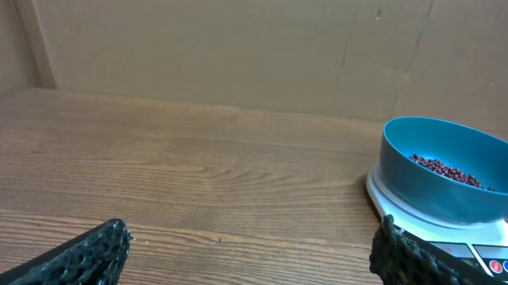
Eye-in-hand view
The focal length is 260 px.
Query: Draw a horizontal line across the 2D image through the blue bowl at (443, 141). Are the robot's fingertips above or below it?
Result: Below.
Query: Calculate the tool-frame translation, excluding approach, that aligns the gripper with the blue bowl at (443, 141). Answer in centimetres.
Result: 27.5 cm to the right and 9.0 cm down.
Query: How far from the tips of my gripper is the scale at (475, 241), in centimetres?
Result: Roughly 32.1 cm.
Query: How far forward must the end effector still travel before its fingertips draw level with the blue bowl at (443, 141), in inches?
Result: 10.6 in.
